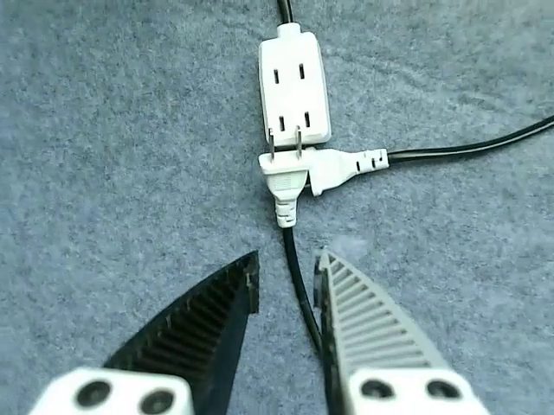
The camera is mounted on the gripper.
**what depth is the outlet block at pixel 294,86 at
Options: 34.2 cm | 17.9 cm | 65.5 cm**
17.9 cm

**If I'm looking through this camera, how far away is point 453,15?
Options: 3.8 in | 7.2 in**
7.2 in

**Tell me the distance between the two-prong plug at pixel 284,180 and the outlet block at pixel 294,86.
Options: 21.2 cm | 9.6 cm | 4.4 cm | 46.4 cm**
4.4 cm

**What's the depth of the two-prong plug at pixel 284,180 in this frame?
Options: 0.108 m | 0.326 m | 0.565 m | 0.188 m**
0.188 m

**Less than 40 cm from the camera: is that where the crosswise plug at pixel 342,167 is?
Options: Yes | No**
Yes

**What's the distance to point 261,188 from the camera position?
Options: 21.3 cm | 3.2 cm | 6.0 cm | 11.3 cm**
21.3 cm

